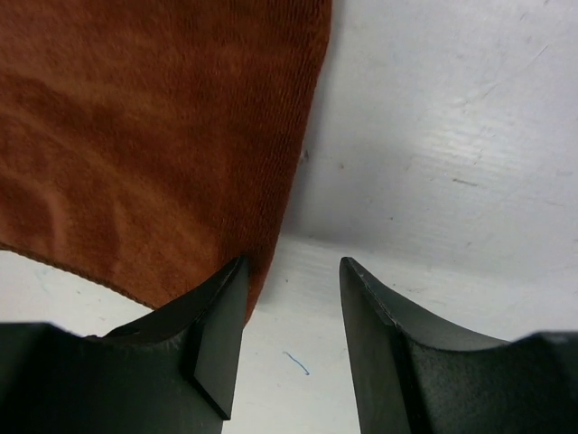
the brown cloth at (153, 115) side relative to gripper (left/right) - left
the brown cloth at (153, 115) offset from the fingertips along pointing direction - 4.1 centimeters
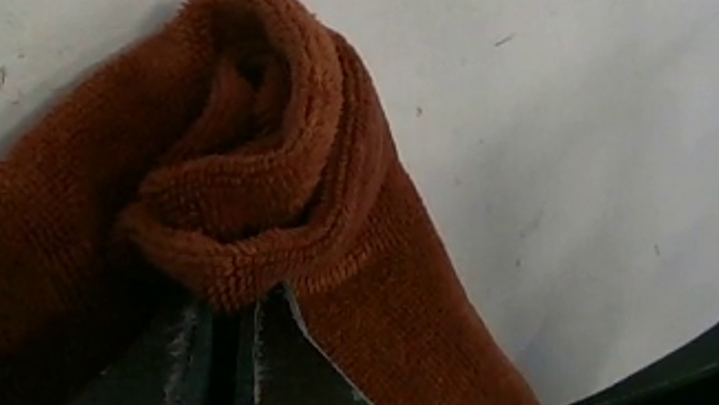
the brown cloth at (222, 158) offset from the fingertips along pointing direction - 0.6 centimeters
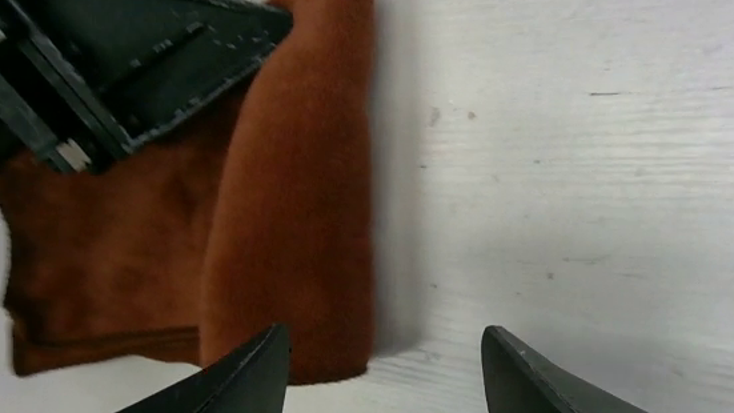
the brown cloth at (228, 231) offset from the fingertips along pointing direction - 5.4 centimeters
